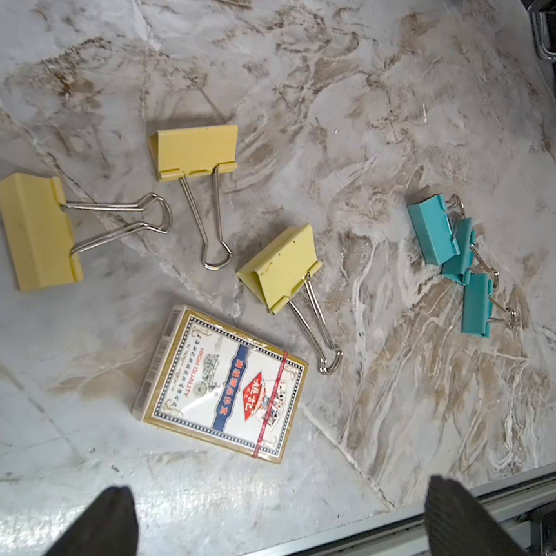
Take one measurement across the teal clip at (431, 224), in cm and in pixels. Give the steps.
True size ≈ 4.9 cm
Endpoints: (424, 201), (444, 261)
Size in the image = √((444 − 424)² + (261 − 201)²) = 63 px
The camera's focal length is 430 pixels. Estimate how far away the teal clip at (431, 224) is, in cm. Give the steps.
Distance = focal length × true size ÷ size in the image = 430 × 4.9 ÷ 63 = 33.4 cm
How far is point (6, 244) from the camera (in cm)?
20.6
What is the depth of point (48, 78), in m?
0.222
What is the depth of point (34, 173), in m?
0.215
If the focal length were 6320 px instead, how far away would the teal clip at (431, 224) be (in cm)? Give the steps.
Distance = focal length × true size ÷ size in the image = 6320 × 4.9 ÷ 63 = 491.6 cm
